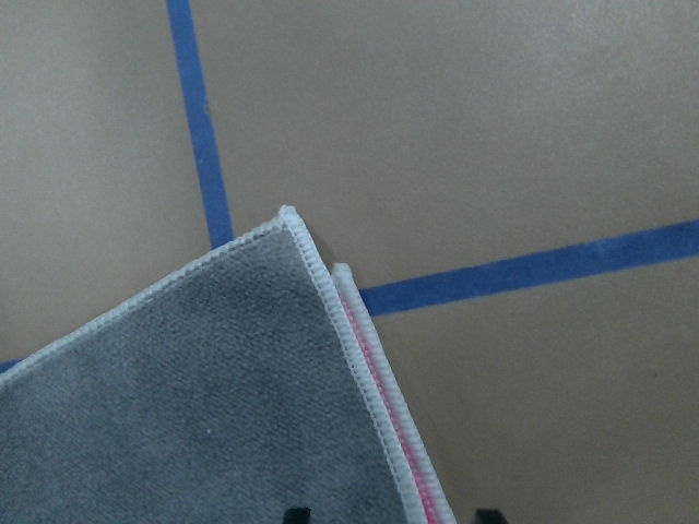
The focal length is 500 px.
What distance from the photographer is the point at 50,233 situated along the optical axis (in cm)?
21.7

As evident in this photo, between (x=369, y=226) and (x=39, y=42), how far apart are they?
0.572 ft

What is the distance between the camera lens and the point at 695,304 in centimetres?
14.7

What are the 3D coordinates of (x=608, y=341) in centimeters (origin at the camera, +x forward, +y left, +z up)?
(15.3, -7.9, -2.5)

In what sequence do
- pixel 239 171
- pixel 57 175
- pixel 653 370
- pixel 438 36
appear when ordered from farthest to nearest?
pixel 57 175 → pixel 239 171 → pixel 438 36 → pixel 653 370

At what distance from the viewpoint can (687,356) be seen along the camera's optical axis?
0.481 ft

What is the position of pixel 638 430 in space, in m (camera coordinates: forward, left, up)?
(0.150, -0.086, -0.051)

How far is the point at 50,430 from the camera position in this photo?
20.5cm

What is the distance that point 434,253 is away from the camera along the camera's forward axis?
16.9 centimetres

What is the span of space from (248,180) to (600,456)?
150 mm

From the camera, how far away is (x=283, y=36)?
0.615 feet

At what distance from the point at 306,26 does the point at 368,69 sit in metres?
0.030

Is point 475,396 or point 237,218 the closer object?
point 475,396

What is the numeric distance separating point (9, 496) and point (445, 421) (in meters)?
0.185

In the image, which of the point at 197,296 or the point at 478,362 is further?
the point at 197,296

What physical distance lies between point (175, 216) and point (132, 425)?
0.082 metres

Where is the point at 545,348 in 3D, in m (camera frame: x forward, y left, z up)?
(0.158, -0.061, -0.028)

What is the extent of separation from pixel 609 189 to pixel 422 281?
6.4cm

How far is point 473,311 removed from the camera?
0.165 m

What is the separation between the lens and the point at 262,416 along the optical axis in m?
0.178

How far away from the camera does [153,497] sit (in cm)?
18.9

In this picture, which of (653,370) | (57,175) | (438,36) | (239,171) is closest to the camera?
(653,370)

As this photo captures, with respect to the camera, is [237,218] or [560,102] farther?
[237,218]
